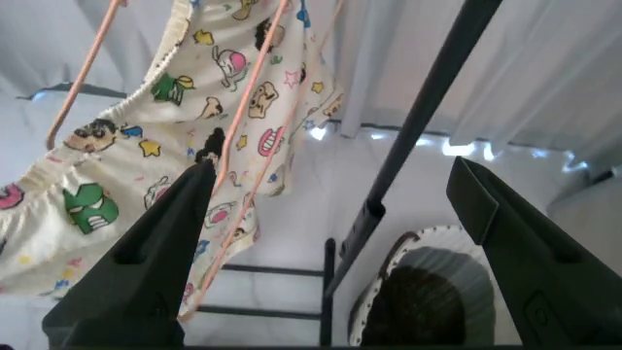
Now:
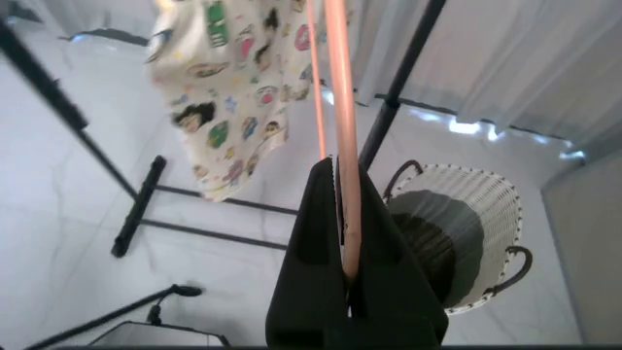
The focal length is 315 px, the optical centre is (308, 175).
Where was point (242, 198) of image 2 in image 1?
[228, 261]
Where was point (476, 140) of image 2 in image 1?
[472, 161]
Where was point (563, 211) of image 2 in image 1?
[573, 235]
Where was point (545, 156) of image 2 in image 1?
[547, 170]
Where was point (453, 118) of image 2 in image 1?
[446, 140]
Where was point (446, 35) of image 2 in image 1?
[430, 61]
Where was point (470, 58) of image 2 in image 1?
[459, 82]
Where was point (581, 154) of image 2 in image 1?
[585, 165]
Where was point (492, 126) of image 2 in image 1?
[488, 145]
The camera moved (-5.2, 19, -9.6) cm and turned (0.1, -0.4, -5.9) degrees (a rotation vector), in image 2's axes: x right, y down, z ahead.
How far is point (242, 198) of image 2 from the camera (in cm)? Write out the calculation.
Same point in image 1: (228, 261)
Lens distortion: small
With the camera's turn undone = (228, 261) rotated by (-0.1, 0.4, 5.9) degrees = (222, 253)
Shift in y = 253 - 198 = 55 px
Pixels from centre = 253 - 175 = 78 px
Depth = (focal length * move down - pixels from centre * move ahead) / shift = (315 * 19 - 78 * (-9.6)) / 55 = (5985 - (-748.8)) / 55 = 6733.8 / 55 = 122.4 cm
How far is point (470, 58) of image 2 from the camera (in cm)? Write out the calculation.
Same point in image 1: (459, 82)
Lens distortion: small
With the camera's turn undone = (459, 82) rotated by (-0.1, 0.4, 5.9) degrees = (470, 98)
Shift in y = 98 - 58 = 40 px
Pixels from centre = 98 - 175 = -77 px
Depth = (focal length * move down - pixels from centre * move ahead) / shift = (315 * 19 - (-77) * (-9.6)) / 40 = (5985 - 739.2) / 40 = 5245.8 / 40 = 131.1 cm
